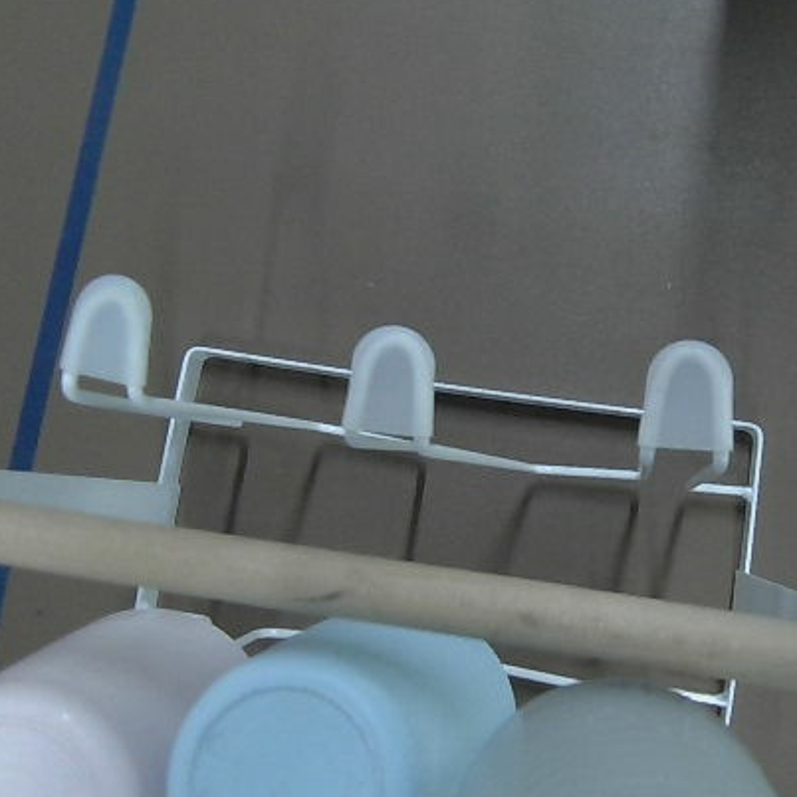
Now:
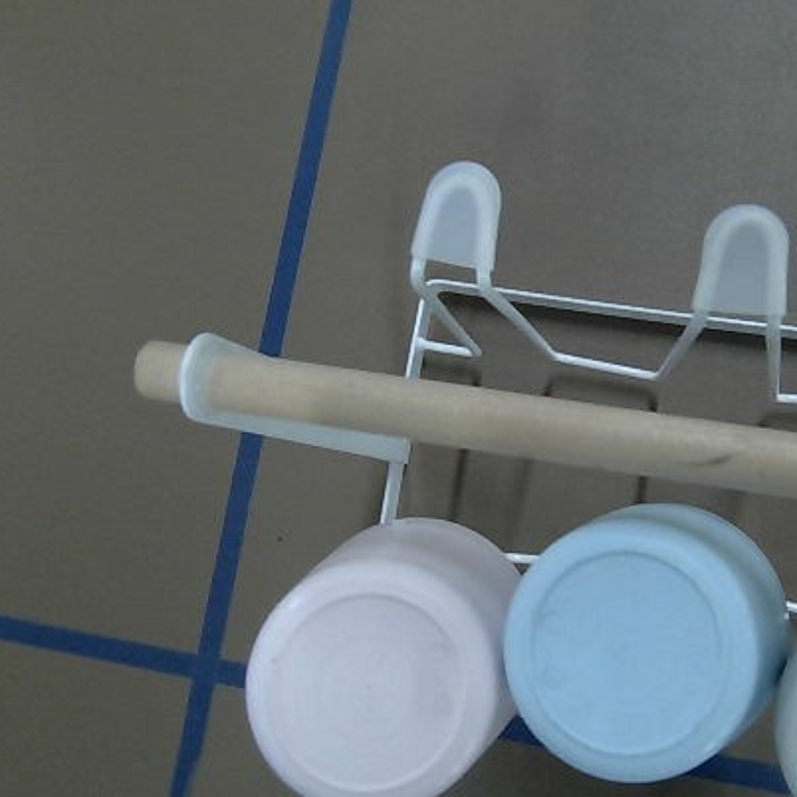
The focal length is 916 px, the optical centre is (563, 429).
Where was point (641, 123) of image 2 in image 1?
[414, 189]
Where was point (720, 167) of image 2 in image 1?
[491, 235]
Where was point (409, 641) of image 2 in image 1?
[40, 771]
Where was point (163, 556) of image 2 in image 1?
out of view
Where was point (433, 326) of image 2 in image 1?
[200, 390]
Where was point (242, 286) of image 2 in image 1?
[4, 346]
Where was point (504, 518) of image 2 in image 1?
hidden
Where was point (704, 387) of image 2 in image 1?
[471, 456]
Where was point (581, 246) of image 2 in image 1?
[353, 312]
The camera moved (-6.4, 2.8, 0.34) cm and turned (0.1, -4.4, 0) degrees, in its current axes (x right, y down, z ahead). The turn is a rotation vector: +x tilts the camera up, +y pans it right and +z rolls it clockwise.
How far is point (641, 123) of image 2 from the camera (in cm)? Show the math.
Match in image 1: (414, 189)
Lens distortion: small
Without the rotation = (414, 189) rotated by (-0.1, 4.4, 0) degrees = (486, 193)
Disparity in x = 486 − 641 = -155 px
Pixels from centre = 486 − 563 = -77 px
Depth = (focal length × move right − pixels from centre × move ahead) / disparity = (916 × (-6.4) − (-77) × 0.34) / (-155) = (-5862.4 − (-26.18)) / (-155) = -5836.22 / (-155) = 37.7 cm
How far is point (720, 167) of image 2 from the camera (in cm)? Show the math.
Match in image 1: (491, 235)
Lens distortion: small
Without the rotation = (491, 235) rotated by (-0.1, 4.4, 0) degrees = (562, 237)
Disparity in x = 562 − 720 = -158 px
Pixels from centre = 562 − 563 = -1 px
Depth = (focal length × move right − pixels from centre × move ahead) / disparity = (916 × (-6.4) − (-1) × 0.34) / (-158) = (-5862.4 − (-0.34)) / (-158) = -5862.06 / (-158) = 37.1 cm
